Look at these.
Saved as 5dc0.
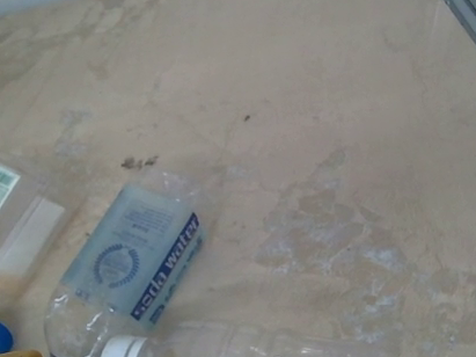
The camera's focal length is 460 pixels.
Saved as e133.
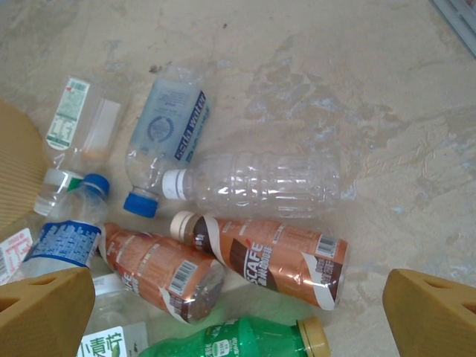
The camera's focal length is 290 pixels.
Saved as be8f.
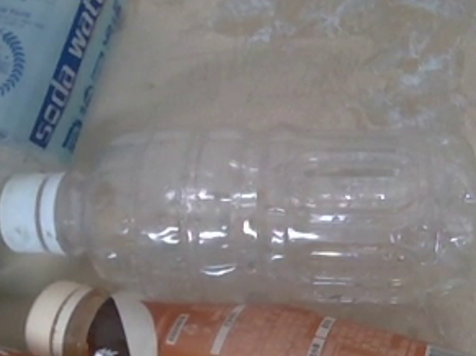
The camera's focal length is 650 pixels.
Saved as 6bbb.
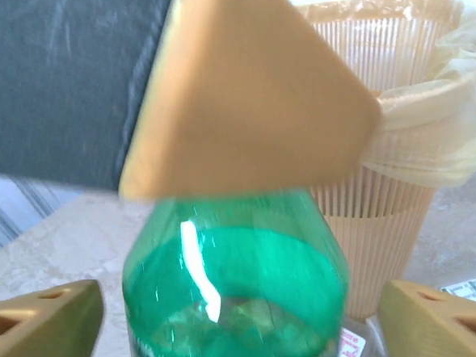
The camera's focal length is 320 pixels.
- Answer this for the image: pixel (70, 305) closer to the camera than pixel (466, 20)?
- Yep.
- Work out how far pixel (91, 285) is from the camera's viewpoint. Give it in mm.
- Approximately 89 millimeters.
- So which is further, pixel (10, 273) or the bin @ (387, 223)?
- Pixel (10, 273).
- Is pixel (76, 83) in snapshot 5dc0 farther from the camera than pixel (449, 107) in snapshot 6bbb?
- Yep.
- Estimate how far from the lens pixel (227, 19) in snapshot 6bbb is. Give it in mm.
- Approximately 47 millimeters.
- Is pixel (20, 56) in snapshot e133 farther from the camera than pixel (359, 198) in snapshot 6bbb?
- Yep.
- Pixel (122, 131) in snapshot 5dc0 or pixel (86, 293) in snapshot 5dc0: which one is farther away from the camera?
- Pixel (122, 131) in snapshot 5dc0.
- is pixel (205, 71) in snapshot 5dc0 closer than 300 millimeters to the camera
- Nope.
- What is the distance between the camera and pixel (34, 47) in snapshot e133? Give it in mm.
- Approximately 446 millimeters.
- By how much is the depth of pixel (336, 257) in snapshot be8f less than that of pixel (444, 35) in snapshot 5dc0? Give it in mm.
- 219 millimeters.
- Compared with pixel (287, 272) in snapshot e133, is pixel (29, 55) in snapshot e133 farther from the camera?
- Yep.
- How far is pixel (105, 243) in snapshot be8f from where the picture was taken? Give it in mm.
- Approximately 215 millimeters.
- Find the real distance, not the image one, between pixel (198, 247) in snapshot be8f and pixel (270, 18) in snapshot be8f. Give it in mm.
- Approximately 121 millimeters.
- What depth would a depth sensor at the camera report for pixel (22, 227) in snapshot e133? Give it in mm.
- Approximately 316 millimeters.
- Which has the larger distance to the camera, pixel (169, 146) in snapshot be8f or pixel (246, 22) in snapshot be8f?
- Pixel (246, 22) in snapshot be8f.
